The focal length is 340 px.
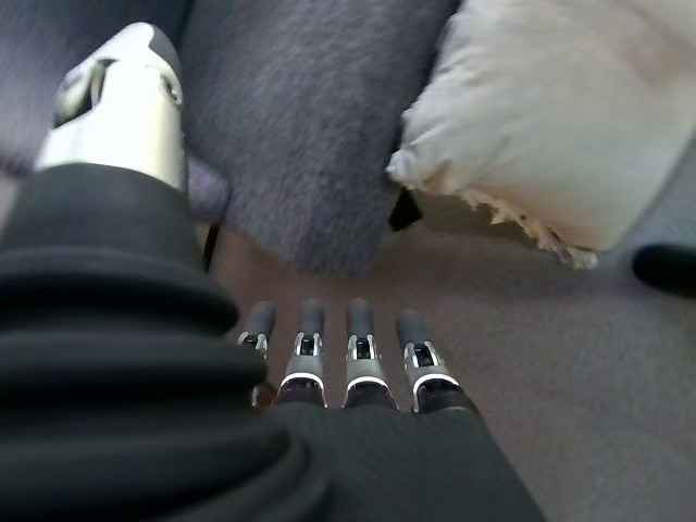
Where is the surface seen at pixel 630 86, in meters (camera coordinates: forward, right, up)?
(0.362, 0.321, 0.163)

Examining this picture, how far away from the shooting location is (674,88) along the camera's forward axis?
14.71 inches

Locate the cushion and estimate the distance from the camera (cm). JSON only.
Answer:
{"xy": [567, 109], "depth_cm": 36.0}

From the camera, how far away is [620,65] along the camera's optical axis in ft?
1.151

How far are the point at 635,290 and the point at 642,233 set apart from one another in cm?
7.9

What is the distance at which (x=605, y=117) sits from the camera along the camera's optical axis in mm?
371

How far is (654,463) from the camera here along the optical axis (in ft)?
1.402

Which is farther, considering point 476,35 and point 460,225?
point 460,225

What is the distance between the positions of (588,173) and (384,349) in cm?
44.8

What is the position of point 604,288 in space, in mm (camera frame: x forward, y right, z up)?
(489, 396, -66)

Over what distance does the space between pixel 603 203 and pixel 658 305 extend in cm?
16.4

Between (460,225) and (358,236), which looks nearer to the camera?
(358,236)

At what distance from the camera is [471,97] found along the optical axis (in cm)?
34.6

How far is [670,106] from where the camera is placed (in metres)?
0.381

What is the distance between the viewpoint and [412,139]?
360 mm

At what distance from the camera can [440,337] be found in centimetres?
61.4

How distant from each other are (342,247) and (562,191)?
0.270 m
